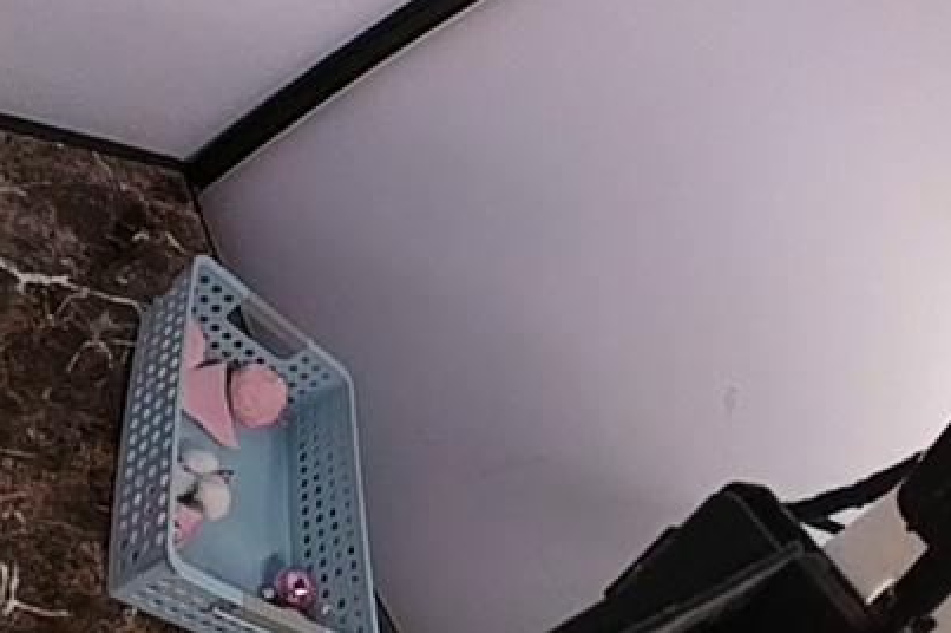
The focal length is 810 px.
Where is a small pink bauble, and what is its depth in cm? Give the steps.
Pixel: (258, 393)
Endpoints: (258, 364), (258, 426)
Size in pixels = 426 − 364 = 62 px
Actual size ≈ 5.5 cm
Distance = focal length × actual size / size in pixels = 810 × 5.5 / 62 = 71.9 cm
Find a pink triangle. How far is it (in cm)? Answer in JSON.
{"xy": [206, 405], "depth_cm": 63.6}
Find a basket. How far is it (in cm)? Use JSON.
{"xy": [296, 487], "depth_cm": 69.9}
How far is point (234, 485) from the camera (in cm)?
63.5
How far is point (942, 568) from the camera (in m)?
0.149
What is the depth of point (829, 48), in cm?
73.1
